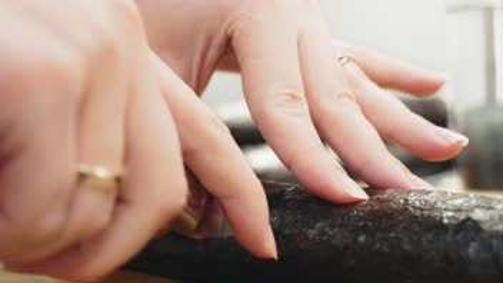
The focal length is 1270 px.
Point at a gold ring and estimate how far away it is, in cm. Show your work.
Pixel: (99, 177)
Edges: (77, 170), (119, 183)
Size in pixels = √((119 - 77)² + (183 - 170)²) = 44 px
Actual size ≈ 1.8 cm
Distance = focal length · actual size / size in pixels = 1270 · 1.8 / 44 = 52.0 cm
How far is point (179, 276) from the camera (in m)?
0.737
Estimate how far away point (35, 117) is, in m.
0.498
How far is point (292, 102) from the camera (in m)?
0.732
